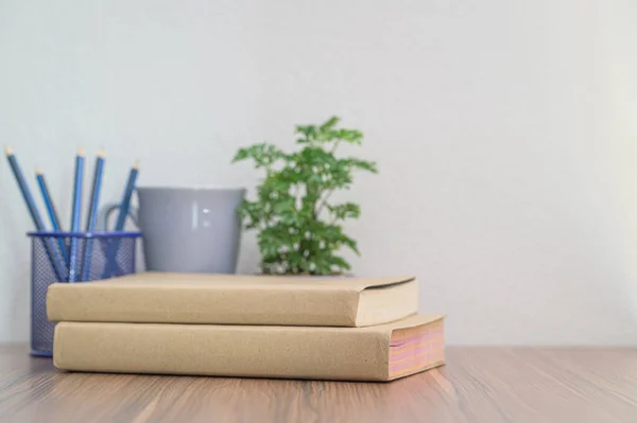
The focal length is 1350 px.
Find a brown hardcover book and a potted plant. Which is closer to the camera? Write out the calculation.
Brown hardcover book: at (254, 350), depth ≈ 85.0 cm
Potted plant: at (304, 200), depth ≈ 98.2 cm
Comparison: 85.0 < 98.2
Closer to the camera: brown hardcover book
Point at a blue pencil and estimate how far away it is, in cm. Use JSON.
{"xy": [76, 215], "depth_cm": 100.0}
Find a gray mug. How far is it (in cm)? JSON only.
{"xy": [187, 228], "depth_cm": 99.7}
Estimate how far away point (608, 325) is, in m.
1.051
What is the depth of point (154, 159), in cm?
106.8
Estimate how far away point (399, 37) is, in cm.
106.6
